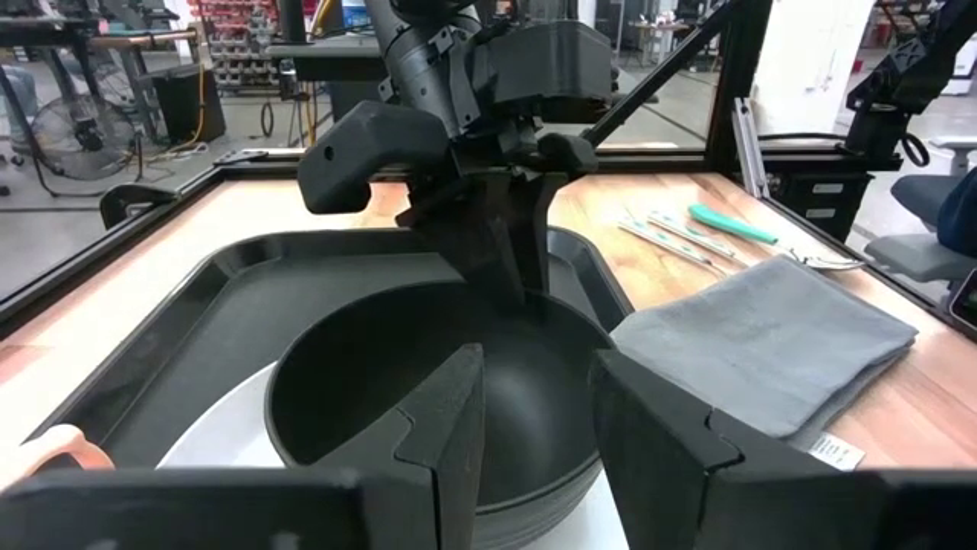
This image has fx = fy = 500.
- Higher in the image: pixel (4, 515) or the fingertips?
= the fingertips
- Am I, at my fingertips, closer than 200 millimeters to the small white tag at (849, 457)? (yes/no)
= no
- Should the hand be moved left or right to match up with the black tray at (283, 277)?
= left
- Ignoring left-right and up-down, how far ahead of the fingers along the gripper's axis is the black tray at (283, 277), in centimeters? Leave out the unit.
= 34.0
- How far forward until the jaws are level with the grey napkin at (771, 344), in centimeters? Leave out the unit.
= 20.6
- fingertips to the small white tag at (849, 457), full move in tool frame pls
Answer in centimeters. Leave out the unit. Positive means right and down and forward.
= [18.8, 13.1, 12.6]
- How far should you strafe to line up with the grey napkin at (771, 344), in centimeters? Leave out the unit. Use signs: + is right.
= 18.0
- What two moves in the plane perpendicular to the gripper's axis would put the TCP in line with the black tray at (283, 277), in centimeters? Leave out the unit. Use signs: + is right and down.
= [-20.9, 10.1]
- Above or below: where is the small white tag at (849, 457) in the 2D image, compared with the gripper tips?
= below
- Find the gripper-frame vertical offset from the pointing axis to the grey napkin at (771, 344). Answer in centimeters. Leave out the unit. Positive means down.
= 10.2
